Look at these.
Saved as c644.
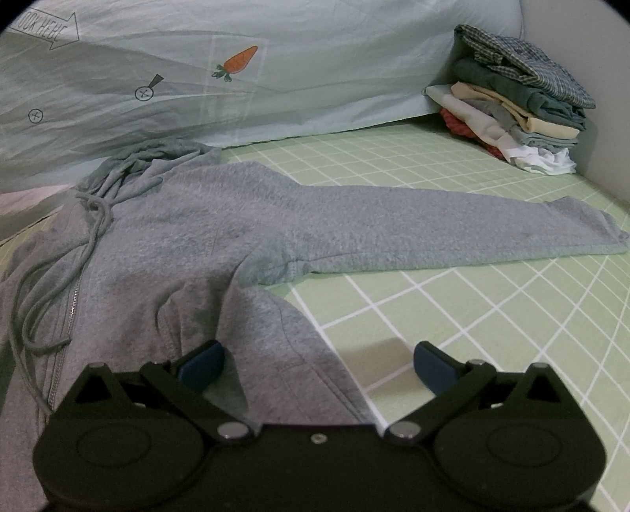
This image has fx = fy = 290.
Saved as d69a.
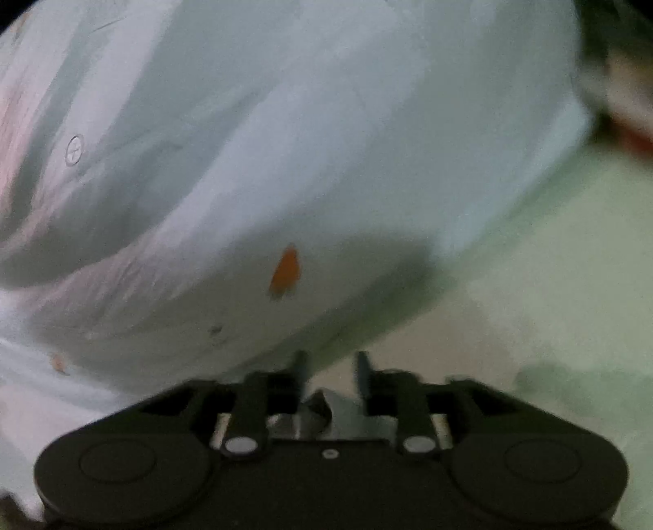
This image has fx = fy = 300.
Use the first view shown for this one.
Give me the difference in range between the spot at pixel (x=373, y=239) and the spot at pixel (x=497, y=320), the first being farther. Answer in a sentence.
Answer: I'd say 53 mm.
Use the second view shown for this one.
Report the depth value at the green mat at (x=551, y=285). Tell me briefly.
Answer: Somewhere near 251 mm.
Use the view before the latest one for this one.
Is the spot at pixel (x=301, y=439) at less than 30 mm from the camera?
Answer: no
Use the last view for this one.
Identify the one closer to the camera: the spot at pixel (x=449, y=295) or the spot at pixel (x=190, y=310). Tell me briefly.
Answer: The spot at pixel (x=190, y=310), it seems.
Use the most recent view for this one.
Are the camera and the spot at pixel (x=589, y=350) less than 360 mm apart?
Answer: yes
